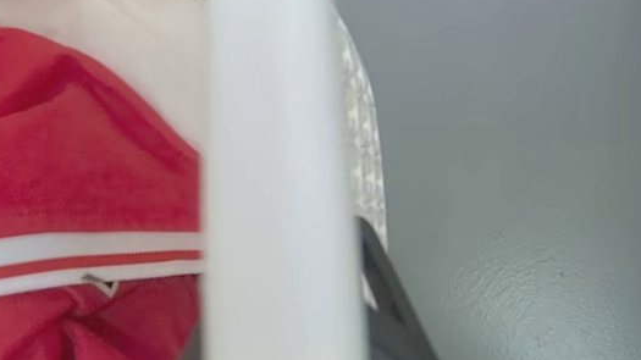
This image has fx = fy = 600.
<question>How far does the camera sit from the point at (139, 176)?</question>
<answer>18 centimetres</answer>
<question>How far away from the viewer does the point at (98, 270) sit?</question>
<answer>16 centimetres</answer>
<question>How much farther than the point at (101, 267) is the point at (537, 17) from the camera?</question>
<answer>12 centimetres</answer>
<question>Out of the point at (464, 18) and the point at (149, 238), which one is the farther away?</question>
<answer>The point at (464, 18)</answer>
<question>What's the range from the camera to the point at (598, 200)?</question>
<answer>26 centimetres</answer>
